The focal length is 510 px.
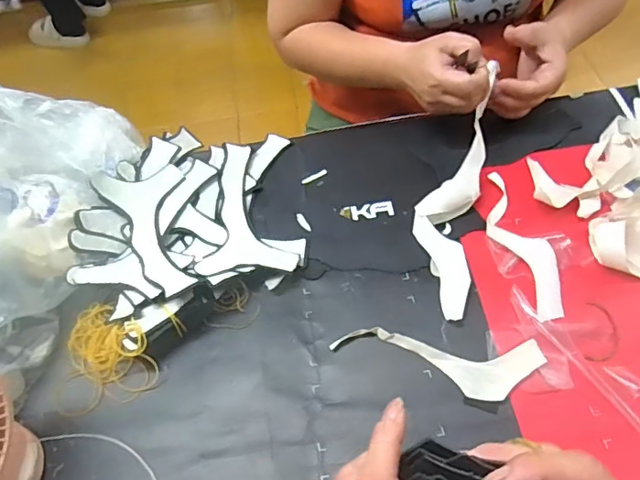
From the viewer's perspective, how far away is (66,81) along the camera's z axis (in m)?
1.685

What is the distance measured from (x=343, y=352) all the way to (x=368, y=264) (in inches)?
3.68

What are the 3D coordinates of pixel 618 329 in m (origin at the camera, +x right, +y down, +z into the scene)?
(0.255, 0.076, 0.442)

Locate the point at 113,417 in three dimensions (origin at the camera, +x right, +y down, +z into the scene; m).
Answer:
(-0.175, 0.151, 0.439)

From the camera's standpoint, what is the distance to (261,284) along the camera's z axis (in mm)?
494

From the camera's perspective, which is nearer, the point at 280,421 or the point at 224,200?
the point at 280,421

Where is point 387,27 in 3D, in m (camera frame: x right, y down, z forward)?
(0.084, -0.264, 0.638)

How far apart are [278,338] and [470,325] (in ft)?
0.557

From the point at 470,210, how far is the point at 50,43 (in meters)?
1.796

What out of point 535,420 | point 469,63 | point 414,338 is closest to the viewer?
point 535,420

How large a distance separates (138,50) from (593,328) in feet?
6.294

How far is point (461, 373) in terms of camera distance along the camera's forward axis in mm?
431

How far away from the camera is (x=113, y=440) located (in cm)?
42.7

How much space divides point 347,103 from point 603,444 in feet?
1.719

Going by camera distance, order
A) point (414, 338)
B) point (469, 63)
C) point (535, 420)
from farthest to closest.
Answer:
point (469, 63)
point (414, 338)
point (535, 420)

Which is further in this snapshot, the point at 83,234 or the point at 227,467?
the point at 83,234

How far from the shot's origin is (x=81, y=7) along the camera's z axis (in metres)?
1.860

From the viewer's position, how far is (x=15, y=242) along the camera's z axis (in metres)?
0.464

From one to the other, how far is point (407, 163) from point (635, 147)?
0.224 meters

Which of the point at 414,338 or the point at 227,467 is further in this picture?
the point at 414,338

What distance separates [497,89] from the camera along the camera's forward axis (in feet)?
1.730

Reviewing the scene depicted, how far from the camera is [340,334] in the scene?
46.1 cm

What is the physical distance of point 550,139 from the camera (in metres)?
0.566
